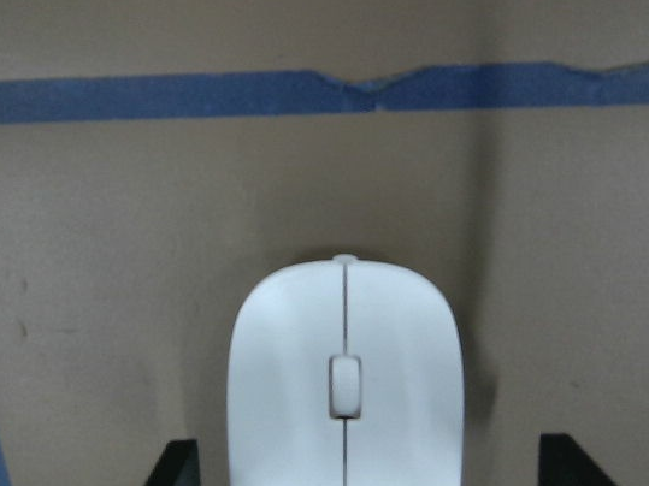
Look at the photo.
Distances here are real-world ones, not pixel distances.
* **Euclidean the point at (466, 49)–the point at (643, 445):** 12.8 centimeters
* **measured depth of the point at (63, 73):** 13.5 centimeters
* **camera proximity the point at (466, 49) vs the point at (643, 445):** the point at (466, 49)
* **the point at (417, 144) z-depth:** 13.9 centimeters
* **viewer distance to the point at (605, 404):** 16.2 centimeters
* **the point at (237, 220) depth estimate:** 14.6 centimeters
* **the point at (361, 361) observed depth:** 13.8 centimeters
* **the point at (417, 144) / the point at (63, 73) distance:** 8.7 centimeters
